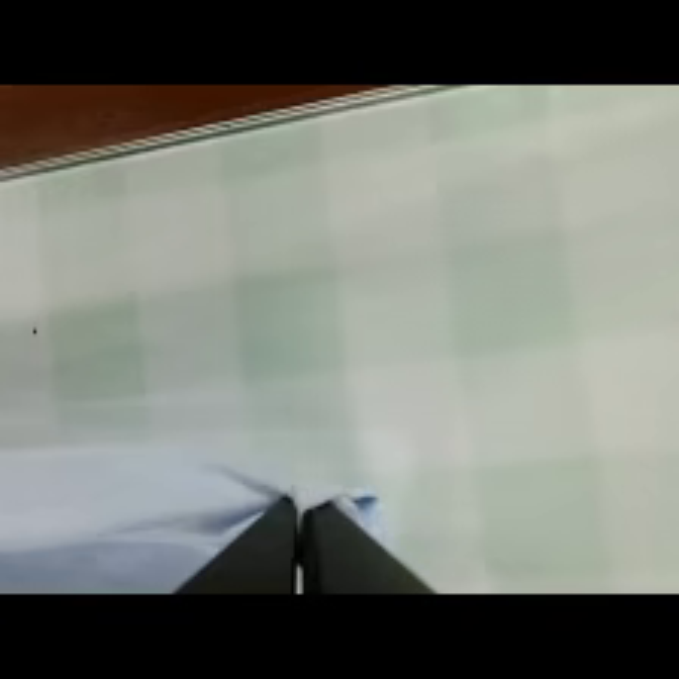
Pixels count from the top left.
Pixel (577,259) is at a depth of 24.4 centimeters.
The picture puts pixel (107,113) at a depth of 27.6 centimeters.
The estimated distance from pixel (541,225) to pixel (535,407) is 6.5 centimeters.
The distance from the camera to pixel (535,407) comes out to 24.5 centimeters.
A straight line from pixel (113,422) to pixel (653,237) would be 21.0 centimeters long.
A straight line from pixel (107,113) to pixel (577,259) would be 18.7 centimeters long.
Checking pixel (113,422) against pixel (653,237), the farther from the camera turns out to be pixel (113,422).
